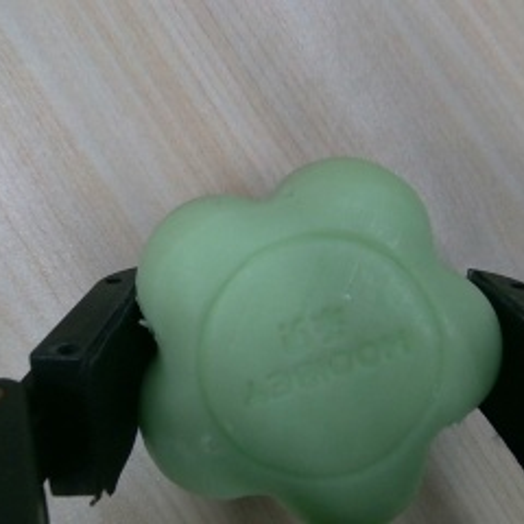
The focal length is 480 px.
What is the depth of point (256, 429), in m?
0.068
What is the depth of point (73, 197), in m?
0.110
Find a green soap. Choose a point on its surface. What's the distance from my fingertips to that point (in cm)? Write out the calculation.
Where the fingertips would meet: pixel (298, 298), depth ≈ 11.2 cm
Green soap: pixel (328, 335), depth ≈ 6.7 cm
Forward = object depth - fingertip depth = 6.7 - 11.2 = -4.5 cm
Right of the fingertips ≈ 0.1 cm
Down from the fingertips ≈ 0.2 cm
Straight-line distance = √(forward² + right² + down²) = √((-4.5)² + 0.1² + 0.2²) = 4.5 cm
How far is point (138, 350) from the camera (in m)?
0.080
